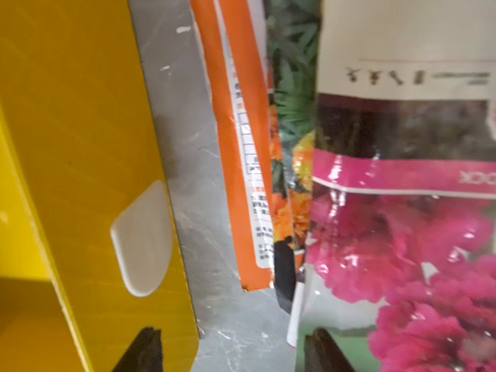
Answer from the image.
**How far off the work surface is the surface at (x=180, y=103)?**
0.0 inches

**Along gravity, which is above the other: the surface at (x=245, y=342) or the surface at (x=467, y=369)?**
the surface at (x=467, y=369)

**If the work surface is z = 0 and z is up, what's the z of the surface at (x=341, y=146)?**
1.2 inches

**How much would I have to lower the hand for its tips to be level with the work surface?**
2.7 inches

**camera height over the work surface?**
5.3 inches

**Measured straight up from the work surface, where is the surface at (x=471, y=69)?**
1.0 inches

